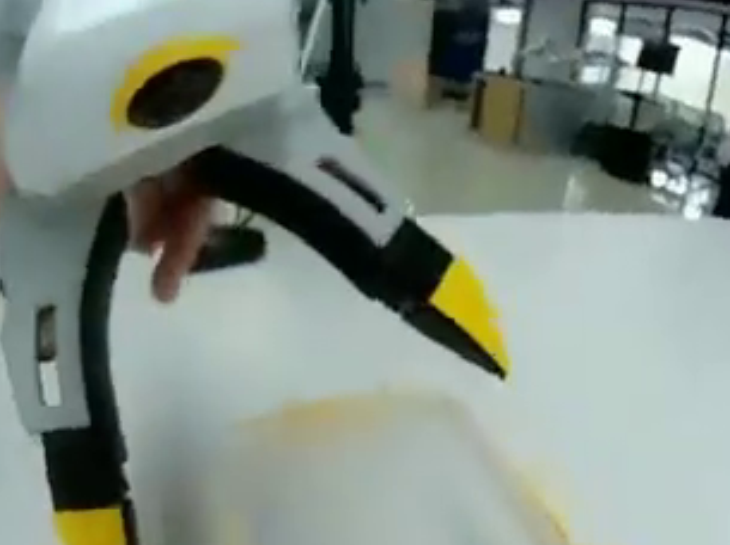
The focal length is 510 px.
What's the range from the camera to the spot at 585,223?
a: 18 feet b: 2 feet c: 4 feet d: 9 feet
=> b: 2 feet
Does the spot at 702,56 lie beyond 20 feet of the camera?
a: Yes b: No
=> b: No
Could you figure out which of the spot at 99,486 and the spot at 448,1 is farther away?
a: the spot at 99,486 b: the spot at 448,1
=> b: the spot at 448,1
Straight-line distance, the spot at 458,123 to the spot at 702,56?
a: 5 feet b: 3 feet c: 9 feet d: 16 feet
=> c: 9 feet
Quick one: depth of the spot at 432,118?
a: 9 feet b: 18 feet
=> b: 18 feet
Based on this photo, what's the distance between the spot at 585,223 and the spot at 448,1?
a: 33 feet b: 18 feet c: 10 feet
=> b: 18 feet
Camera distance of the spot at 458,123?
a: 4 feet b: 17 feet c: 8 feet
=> b: 17 feet
